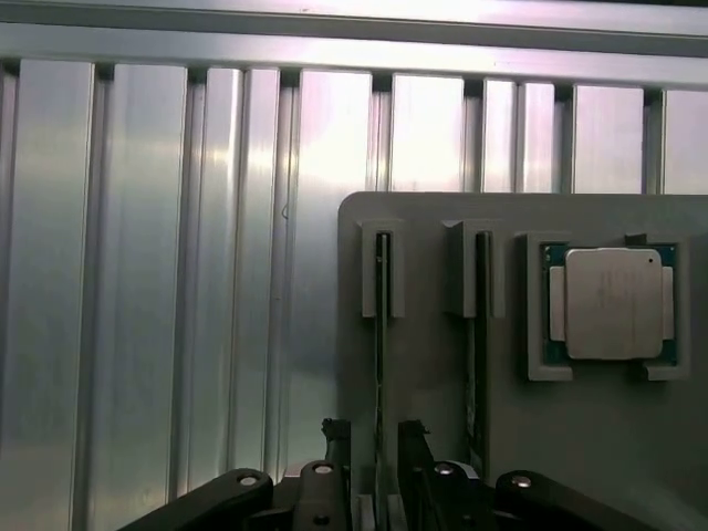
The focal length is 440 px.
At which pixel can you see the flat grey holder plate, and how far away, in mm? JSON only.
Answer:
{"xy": [426, 353], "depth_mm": 177}

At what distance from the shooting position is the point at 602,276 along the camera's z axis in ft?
0.543

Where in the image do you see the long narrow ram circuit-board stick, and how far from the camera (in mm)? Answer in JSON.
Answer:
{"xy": [381, 333], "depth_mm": 157}

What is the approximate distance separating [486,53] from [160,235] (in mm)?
160

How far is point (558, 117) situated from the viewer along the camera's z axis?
0.191 m

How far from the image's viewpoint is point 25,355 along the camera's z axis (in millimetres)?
180

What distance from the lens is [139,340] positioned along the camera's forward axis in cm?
18.1

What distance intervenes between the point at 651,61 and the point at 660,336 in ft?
0.397

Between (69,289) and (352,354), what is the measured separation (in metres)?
0.121

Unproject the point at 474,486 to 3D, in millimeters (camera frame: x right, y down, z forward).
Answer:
(28, 49, 99)

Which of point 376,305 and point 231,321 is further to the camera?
point 231,321

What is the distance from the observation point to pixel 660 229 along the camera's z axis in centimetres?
18.2

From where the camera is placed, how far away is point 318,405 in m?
0.180

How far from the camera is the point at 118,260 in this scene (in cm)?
18.2

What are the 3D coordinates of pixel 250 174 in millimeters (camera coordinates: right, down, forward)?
(-43, -41, 184)

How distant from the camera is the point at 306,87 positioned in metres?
0.186

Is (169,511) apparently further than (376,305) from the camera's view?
No

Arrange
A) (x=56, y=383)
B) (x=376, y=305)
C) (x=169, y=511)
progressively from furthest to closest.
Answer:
(x=56, y=383) > (x=376, y=305) > (x=169, y=511)

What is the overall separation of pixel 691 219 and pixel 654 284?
1.66 inches
